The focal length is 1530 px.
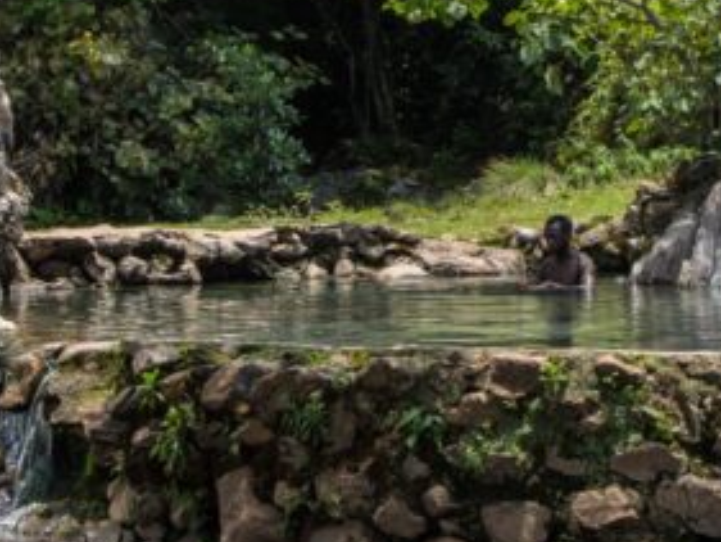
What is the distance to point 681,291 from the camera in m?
11.9

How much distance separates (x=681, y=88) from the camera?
13.7 m

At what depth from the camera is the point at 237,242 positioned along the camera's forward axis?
49.8 ft

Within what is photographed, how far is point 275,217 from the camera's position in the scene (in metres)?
18.3

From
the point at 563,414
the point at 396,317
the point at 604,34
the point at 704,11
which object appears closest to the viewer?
the point at 563,414

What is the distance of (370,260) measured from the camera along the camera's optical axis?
1553cm

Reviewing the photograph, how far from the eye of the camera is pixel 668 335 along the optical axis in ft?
28.1

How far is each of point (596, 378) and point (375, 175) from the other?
15030mm

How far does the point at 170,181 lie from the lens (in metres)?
19.2

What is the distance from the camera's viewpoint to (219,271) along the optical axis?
15058mm

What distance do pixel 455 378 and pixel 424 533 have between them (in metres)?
0.64

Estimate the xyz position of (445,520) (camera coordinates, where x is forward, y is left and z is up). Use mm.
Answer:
(6118, -337, -983)

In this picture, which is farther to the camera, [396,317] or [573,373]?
[396,317]

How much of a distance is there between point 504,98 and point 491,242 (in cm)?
711

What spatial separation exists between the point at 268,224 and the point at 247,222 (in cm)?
57

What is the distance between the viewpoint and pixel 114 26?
19.2 metres

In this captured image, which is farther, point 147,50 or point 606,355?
point 147,50

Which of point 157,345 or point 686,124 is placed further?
point 686,124

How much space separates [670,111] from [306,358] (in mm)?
7937

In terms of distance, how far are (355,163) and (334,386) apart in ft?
53.5

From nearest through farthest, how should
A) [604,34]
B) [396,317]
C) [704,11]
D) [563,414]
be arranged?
[563,414] < [396,317] < [704,11] < [604,34]

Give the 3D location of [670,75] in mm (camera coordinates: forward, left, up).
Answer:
(13927, -2861, 1795)

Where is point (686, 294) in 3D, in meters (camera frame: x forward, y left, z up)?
(11.56, -2.47, -0.17)
